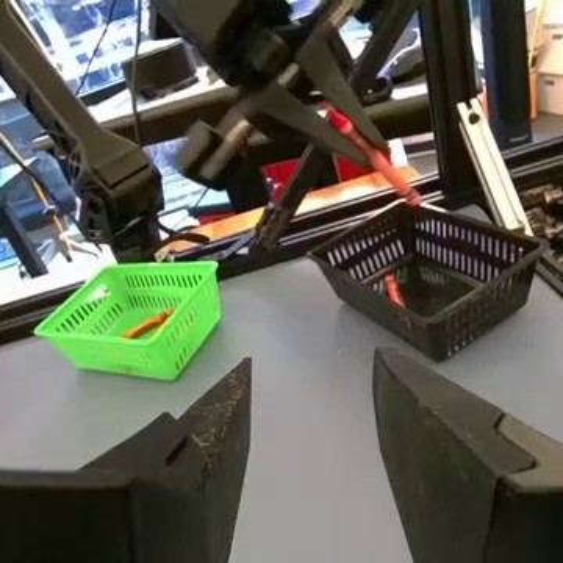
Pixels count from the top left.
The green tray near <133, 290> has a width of 16.7 centimetres.
